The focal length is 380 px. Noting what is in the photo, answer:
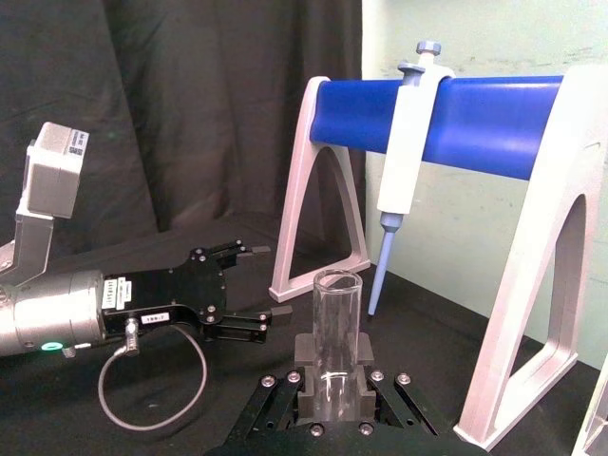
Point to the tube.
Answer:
[337, 317]

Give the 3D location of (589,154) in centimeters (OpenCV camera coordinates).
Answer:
(18.6, -4.8, 24.0)

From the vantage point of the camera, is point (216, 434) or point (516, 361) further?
point (516, 361)

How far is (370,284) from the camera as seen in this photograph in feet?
1.778

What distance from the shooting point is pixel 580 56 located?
21.45 inches

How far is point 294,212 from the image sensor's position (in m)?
0.474

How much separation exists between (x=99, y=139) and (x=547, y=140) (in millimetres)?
638

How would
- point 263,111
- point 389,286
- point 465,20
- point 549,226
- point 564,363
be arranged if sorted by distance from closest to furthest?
1. point 549,226
2. point 564,363
3. point 389,286
4. point 465,20
5. point 263,111

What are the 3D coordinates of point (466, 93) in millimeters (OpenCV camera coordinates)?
(127, -105, 288)

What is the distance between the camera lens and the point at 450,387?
362 millimetres

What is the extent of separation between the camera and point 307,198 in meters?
0.951

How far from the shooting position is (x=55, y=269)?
0.614 meters

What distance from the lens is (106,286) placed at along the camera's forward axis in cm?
30.3

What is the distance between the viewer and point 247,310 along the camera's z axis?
48.8 centimetres

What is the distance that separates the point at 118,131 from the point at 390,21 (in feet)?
1.918

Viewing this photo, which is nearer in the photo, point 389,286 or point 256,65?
point 389,286

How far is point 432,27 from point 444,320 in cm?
56.5

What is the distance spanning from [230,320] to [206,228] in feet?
1.545
